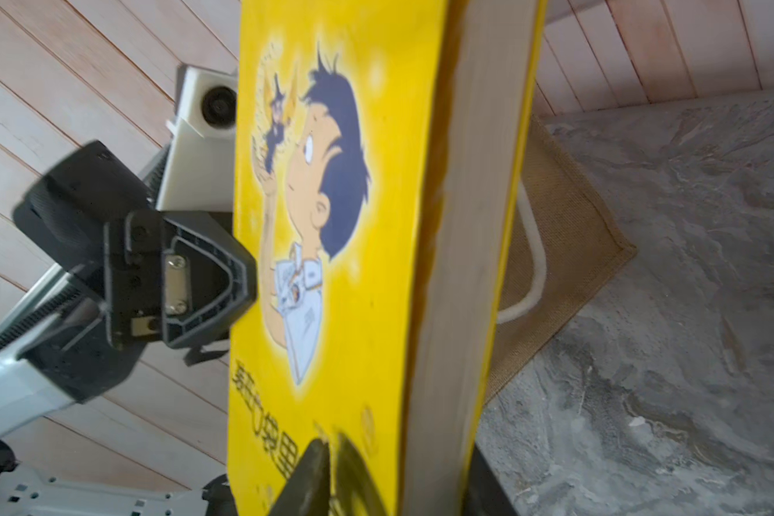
If someone blew on the canvas bag @ (565, 255) from the side facing away from the middle of the photo, which way would it drift in the image, left or right? left
Which way, right or left, is the correct direction to pan the camera to centre the canvas bag @ (565, 255)? right
